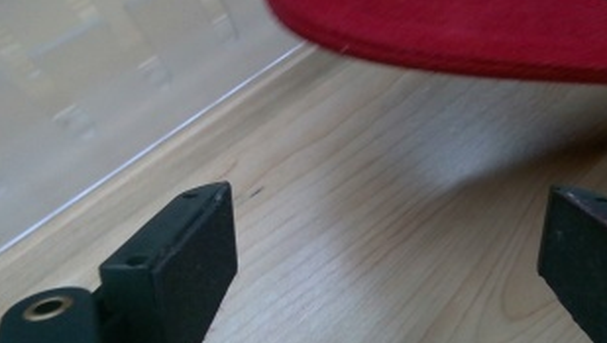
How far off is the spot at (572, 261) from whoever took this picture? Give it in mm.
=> about 82 mm
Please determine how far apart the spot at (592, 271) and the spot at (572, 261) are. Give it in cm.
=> about 0.6 cm
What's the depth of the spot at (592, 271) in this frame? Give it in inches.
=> about 3.0 in
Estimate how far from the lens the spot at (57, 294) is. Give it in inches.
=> about 2.6 in
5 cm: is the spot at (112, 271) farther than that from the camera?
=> yes
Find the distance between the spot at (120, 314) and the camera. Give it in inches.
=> about 2.7 in
